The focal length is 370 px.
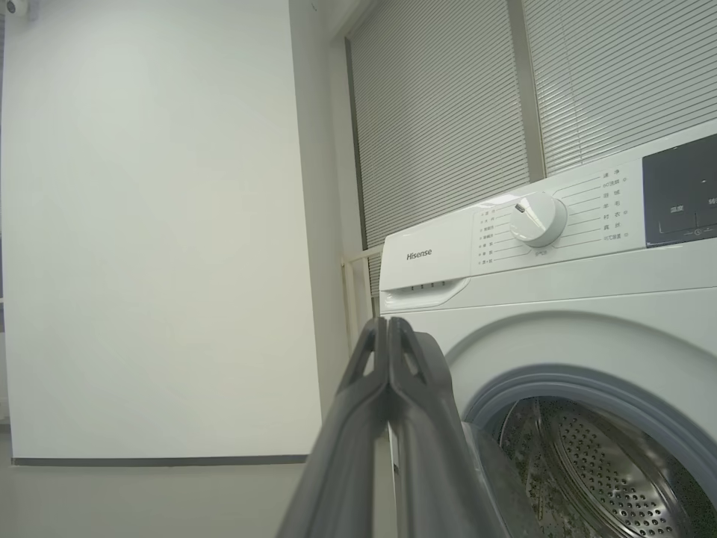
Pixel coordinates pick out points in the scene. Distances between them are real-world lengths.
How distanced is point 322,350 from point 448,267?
1296 mm

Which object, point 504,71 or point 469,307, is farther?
point 504,71

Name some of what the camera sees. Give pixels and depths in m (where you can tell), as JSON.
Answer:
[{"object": "white wall", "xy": [154, 225], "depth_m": 1.752}, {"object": "steel drum", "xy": [594, 464]}, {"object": "control dial", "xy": [537, 219], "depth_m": 0.369}]

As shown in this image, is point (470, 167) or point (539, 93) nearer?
point (539, 93)

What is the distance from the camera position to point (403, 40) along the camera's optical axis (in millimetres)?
2014

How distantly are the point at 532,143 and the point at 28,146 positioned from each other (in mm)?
2455

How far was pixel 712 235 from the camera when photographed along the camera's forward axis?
0.257m

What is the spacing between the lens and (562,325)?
34.6 cm

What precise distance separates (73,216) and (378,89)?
1.783 metres

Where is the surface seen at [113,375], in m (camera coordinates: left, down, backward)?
(1.192, 0.519, -1.793)

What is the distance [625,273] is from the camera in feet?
1.003

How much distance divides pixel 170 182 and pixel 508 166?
1520 mm

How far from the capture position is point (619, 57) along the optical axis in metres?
1.105

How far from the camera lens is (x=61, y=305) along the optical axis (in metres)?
1.847

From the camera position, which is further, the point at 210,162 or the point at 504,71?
the point at 210,162

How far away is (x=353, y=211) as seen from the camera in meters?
2.277

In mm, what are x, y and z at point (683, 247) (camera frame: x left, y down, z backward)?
(-259, -17, -272)

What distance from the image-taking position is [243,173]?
1692 millimetres
